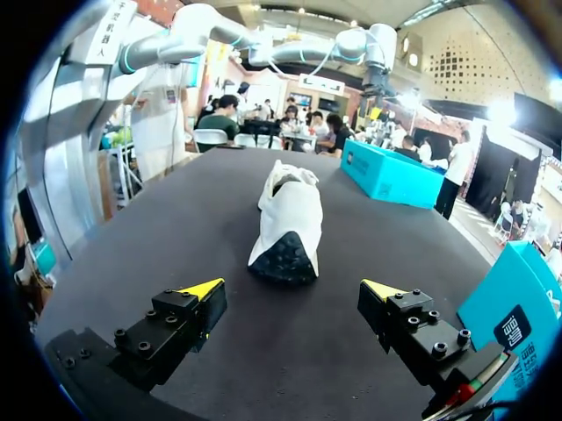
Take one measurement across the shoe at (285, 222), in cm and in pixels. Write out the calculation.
Physical span ≈ 7.6 cm
Edge pixels: (260, 218), (322, 228)
Span in the image = √((322 − 260)² + (228 − 218)²) = 63 px
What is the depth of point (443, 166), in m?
2.263
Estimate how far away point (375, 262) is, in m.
0.279
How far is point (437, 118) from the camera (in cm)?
355.9
